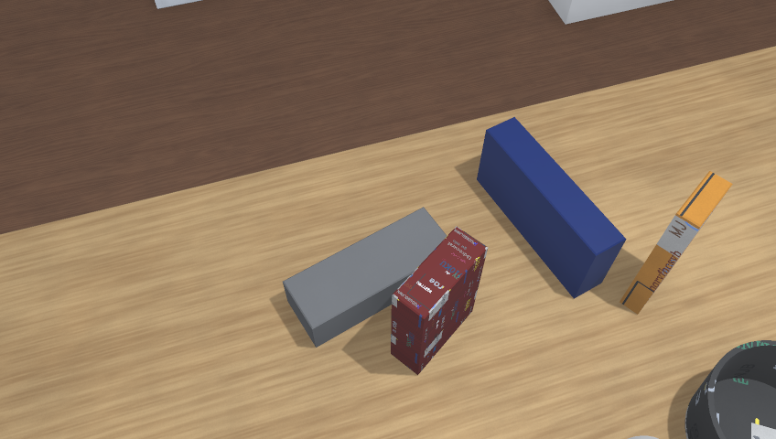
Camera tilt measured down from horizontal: 56 degrees
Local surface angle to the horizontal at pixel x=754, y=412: 0 degrees
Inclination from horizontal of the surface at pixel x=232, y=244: 0 degrees
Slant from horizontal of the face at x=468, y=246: 0 degrees
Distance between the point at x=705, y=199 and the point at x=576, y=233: 78 mm
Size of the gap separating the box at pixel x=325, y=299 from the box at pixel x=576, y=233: 58 mm
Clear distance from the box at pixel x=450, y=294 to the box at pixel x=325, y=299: 12 mm
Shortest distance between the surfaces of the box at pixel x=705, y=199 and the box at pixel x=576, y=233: 17 mm
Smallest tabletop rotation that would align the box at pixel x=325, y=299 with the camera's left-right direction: 32 degrees
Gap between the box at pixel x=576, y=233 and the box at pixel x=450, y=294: 65 mm
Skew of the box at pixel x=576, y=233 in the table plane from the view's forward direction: 30 degrees
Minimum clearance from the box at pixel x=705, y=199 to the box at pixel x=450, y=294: 100 mm
